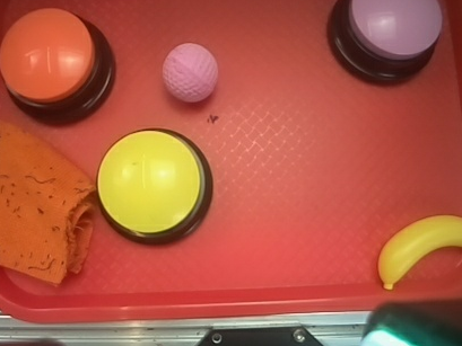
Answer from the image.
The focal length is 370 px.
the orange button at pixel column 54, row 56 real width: 2.8 in
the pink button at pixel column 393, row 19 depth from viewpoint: 10.2 in
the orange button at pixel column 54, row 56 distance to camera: 10.0 in
